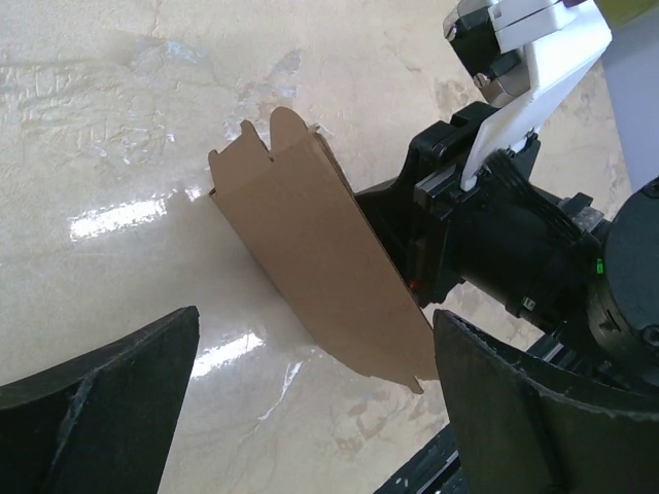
Follow the gripper's pointing line: does it get within 20 mm of the paper box at (319, 278)? Yes or no? No
Measured only along the gripper's pointing direction, how far away from the fingertips is the paper box at (319, 278)? [millimeters] Just the number. 57
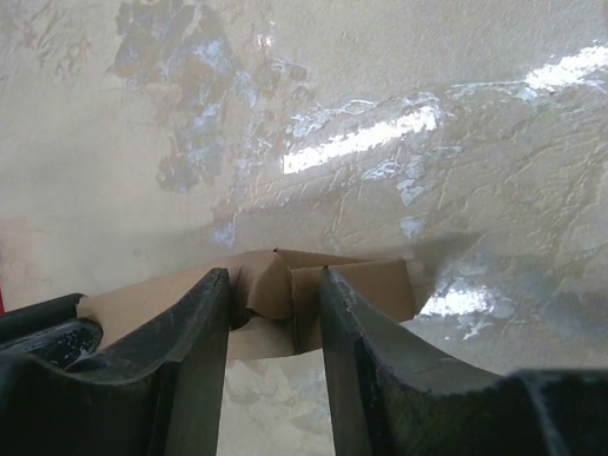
Measured only along the gripper's pointing direction, how far away from the fingertips is the box at (370, 286)? [millimeters] Just the number. 11
